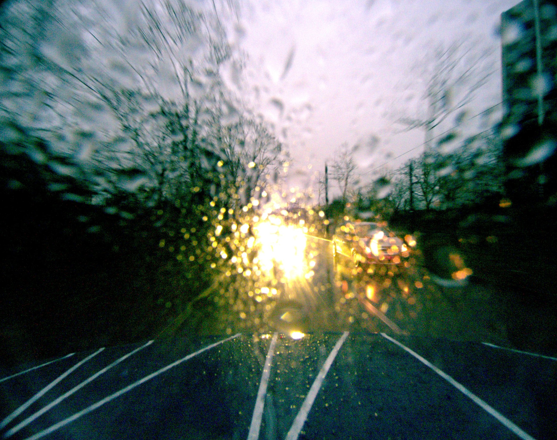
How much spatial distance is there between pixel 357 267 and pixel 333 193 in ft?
142

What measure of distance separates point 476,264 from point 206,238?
12.0 meters

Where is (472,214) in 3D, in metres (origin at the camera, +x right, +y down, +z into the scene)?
(28.19, -0.83, 30.59)

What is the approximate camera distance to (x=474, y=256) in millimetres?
8954

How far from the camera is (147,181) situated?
1024cm

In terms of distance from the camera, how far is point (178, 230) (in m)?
10.7

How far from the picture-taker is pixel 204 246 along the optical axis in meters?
10.3

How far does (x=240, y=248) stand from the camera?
13.2 m

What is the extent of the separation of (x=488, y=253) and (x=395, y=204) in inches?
2011

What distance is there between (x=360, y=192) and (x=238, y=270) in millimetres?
35843

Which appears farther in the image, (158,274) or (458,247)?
(458,247)

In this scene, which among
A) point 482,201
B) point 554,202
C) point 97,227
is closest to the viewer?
point 97,227

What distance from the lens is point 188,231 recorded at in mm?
11755

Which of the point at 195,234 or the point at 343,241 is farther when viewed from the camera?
the point at 195,234

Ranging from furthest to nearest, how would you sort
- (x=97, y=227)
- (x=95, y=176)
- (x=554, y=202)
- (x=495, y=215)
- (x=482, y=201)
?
1. (x=482, y=201)
2. (x=495, y=215)
3. (x=554, y=202)
4. (x=95, y=176)
5. (x=97, y=227)

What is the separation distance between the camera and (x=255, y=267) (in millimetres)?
8462

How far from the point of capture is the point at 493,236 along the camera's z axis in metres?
22.2

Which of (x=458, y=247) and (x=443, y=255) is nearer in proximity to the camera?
(x=443, y=255)

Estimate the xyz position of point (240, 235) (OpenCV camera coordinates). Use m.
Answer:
(-3.97, 1.63, 21.53)

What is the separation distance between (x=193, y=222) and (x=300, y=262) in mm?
8521

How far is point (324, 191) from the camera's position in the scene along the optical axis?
2811 cm

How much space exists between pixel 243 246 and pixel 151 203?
6.17 meters

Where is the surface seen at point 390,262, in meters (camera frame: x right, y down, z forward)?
(3.92, 1.50, 7.29)
